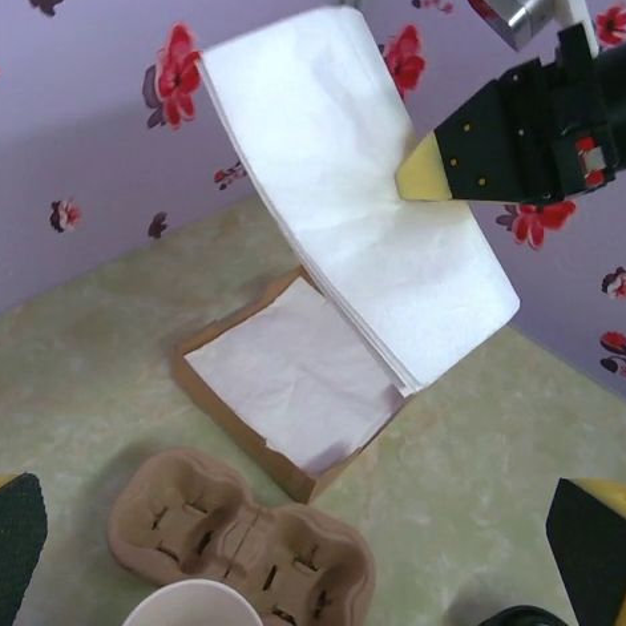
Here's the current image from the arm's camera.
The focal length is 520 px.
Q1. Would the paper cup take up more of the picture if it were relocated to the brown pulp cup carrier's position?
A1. no

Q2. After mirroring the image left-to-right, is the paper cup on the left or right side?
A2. right

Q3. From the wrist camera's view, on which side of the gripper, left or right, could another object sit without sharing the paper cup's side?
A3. right

